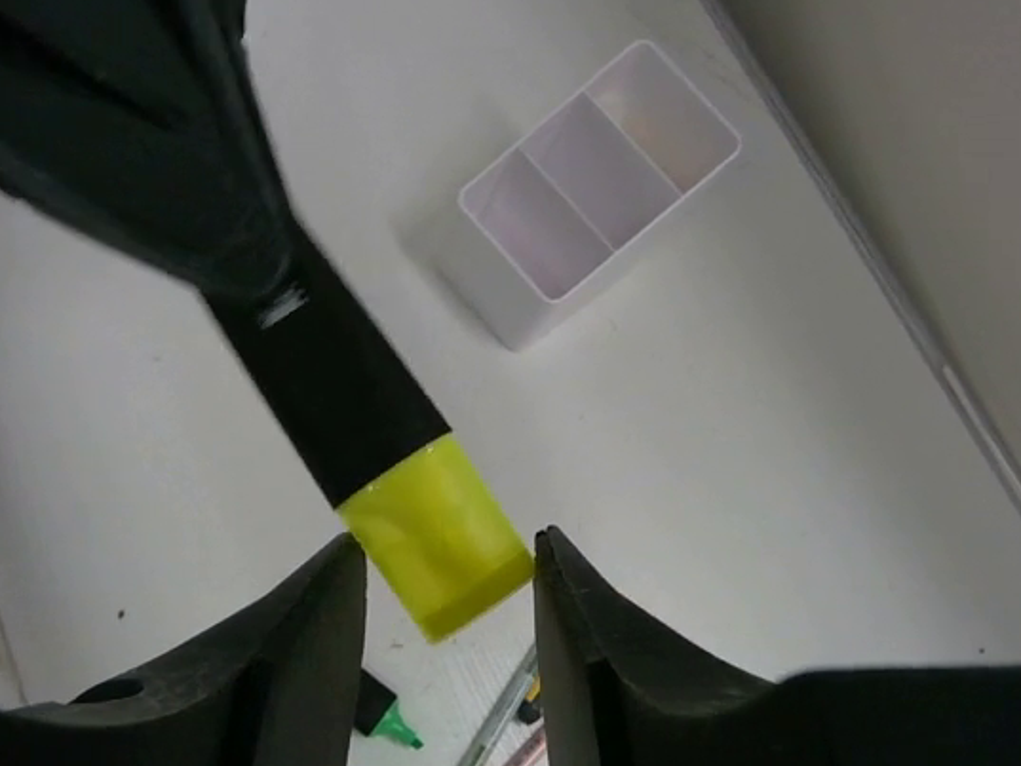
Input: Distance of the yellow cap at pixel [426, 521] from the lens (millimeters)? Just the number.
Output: 139
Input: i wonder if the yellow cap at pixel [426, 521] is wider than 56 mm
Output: nope
